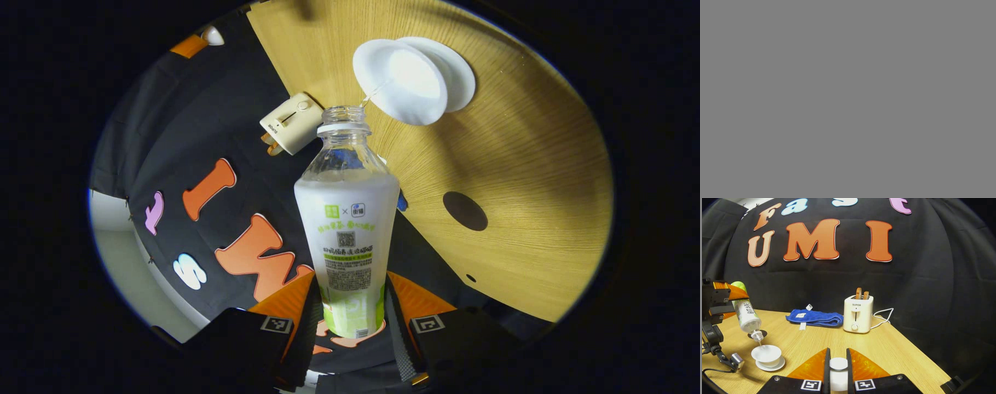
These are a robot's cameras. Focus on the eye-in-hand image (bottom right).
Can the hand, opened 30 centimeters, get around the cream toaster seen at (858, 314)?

Yes

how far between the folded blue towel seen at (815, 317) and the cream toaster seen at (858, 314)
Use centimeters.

~26.5 centimeters

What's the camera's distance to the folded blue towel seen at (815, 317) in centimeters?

~63.0 centimeters

